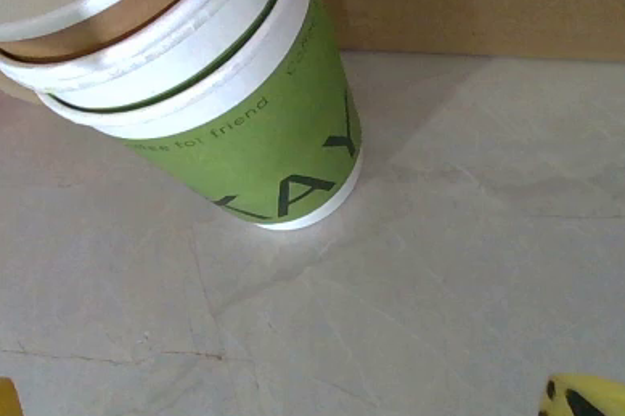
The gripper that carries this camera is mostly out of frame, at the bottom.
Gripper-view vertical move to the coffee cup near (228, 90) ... up
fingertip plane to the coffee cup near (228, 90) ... 82 millimeters
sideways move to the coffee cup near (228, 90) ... left 12 millimeters
